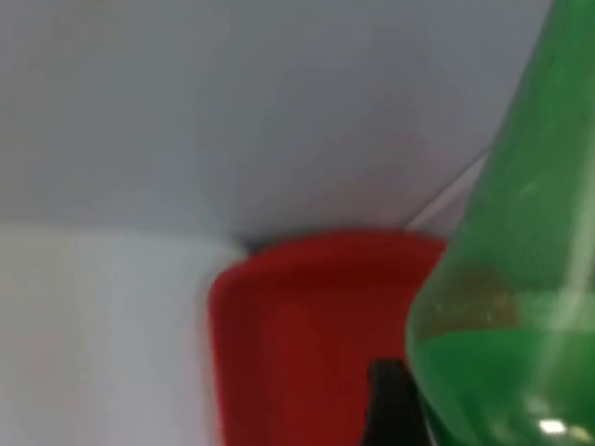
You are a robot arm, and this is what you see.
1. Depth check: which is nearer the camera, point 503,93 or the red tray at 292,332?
point 503,93
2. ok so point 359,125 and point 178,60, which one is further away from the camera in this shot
point 359,125
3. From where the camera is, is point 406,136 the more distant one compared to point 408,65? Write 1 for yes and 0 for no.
1
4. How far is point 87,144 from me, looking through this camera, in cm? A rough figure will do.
29
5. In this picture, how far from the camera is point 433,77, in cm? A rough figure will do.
28
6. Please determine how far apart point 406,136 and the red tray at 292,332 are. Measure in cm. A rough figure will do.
16
